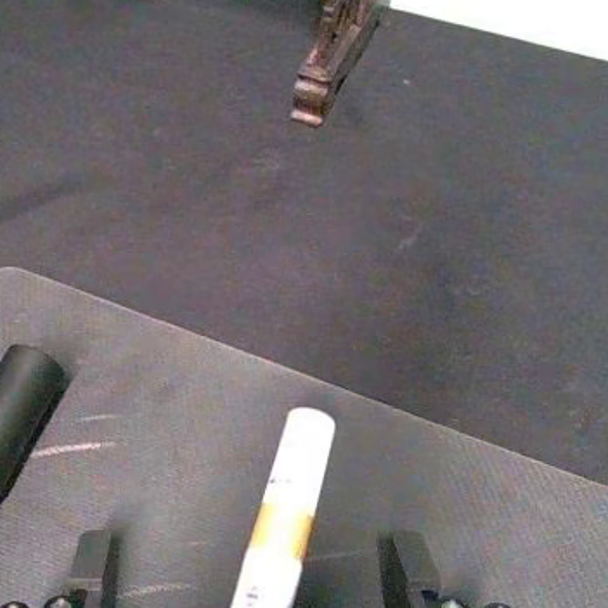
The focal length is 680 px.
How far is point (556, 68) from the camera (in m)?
0.305
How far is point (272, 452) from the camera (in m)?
0.204
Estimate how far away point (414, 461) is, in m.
0.202
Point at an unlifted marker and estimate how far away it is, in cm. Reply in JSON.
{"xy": [279, 501], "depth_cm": 18.1}
